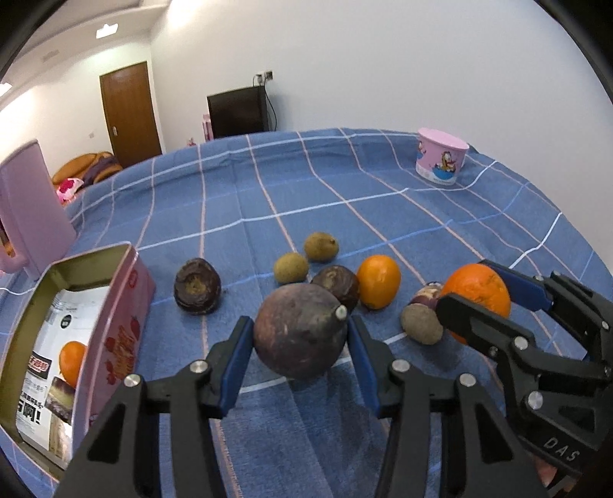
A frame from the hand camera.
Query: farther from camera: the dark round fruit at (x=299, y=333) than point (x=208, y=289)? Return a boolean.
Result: False
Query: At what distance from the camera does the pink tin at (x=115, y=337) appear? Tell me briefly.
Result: Somewhere near 4.5 in.
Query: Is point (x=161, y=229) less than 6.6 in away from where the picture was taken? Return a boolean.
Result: False
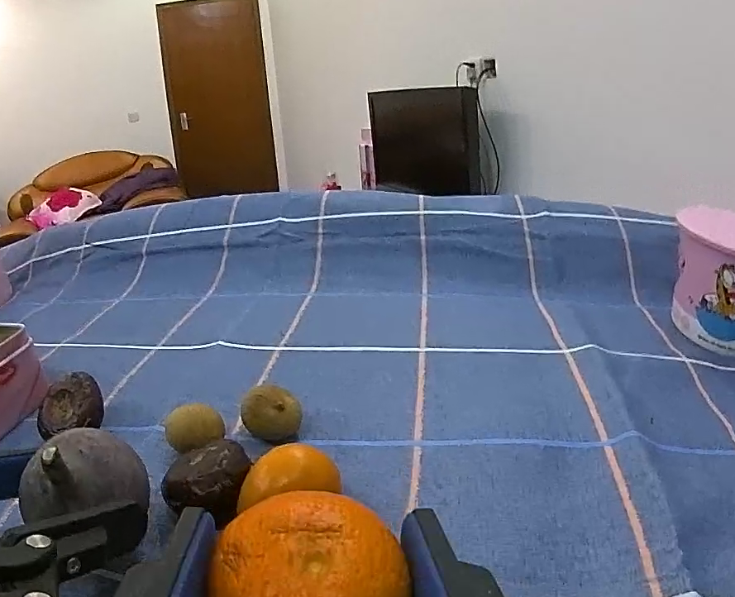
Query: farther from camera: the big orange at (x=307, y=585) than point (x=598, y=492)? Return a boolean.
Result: False
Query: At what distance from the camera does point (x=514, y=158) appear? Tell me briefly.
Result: Somewhere near 63.3 in.
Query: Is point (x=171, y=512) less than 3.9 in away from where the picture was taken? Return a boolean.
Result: False
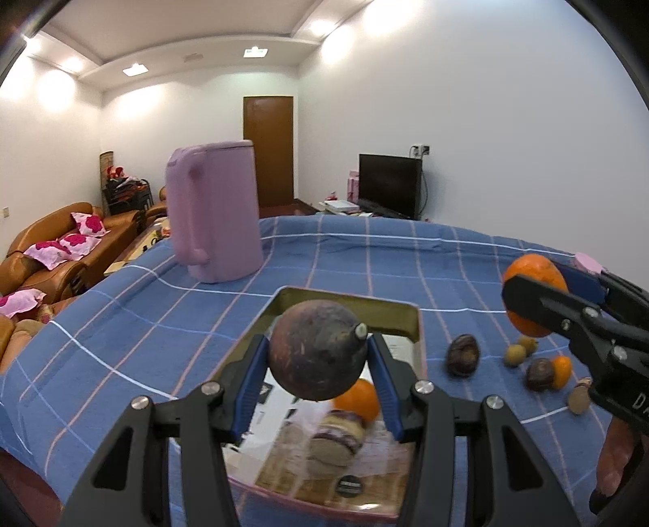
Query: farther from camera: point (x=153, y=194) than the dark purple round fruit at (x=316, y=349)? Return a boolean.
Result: True
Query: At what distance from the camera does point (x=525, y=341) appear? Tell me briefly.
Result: Somewhere near 8.3 in.
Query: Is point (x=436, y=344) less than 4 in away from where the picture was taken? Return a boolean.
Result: False
